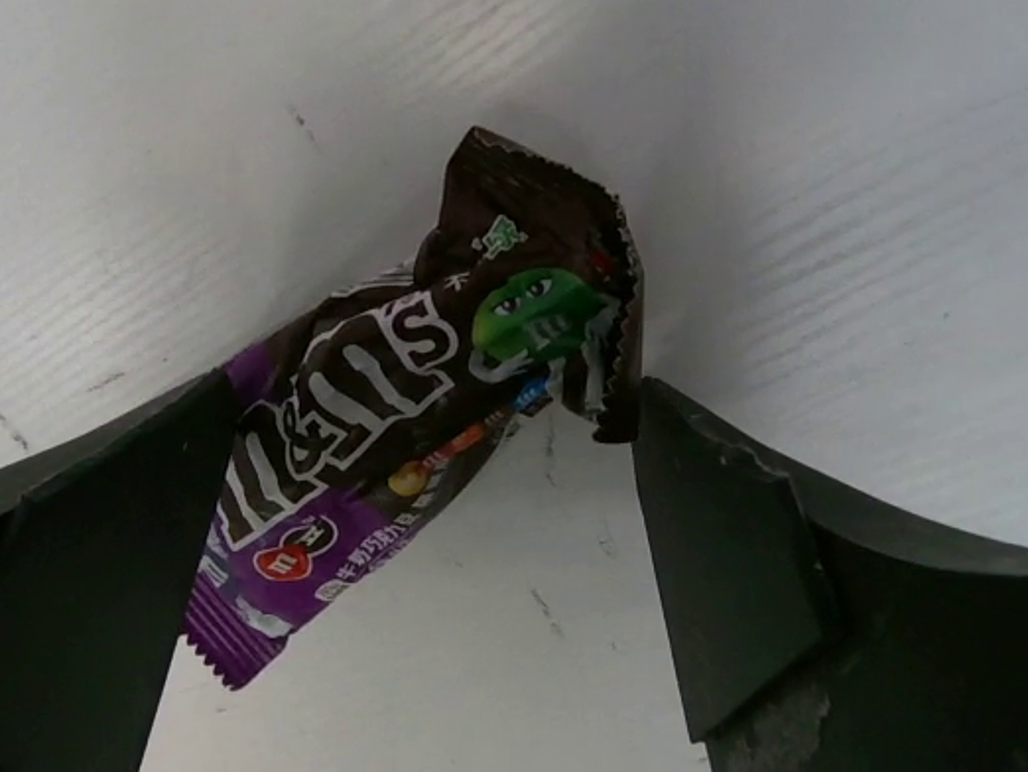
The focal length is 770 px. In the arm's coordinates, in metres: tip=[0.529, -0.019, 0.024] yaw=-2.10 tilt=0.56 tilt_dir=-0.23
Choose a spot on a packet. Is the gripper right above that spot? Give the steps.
Packet: at (381, 398)
Going straight down, the gripper lands at: (430, 396)
Gap right in the picture ≈ -0.005 m
Gap up in the picture ≈ 0.007 m
Picture right, in the arm's axes = (cos(yaw), sin(yaw)) = (cos(-2.10), sin(-2.10)) = (-0.505, -0.863)
Picture up, in the arm's axes = (-sin(yaw), cos(yaw)) = (0.863, -0.505)
Move = gap right * picture right + gap up * picture up = -0.005 * (-0.505, -0.863) + 0.007 * (0.863, -0.505) = (0.009, 0.001) m
Target = tip + move = (0.529, -0.019) + (0.009, 0.001) = (0.538, -0.018) m
Length of the move = sqrt(0.009^2 + 0.001^2) = 0.009 m
Lined up (within 0.02 m)? 0.009 < 0.02, so yes
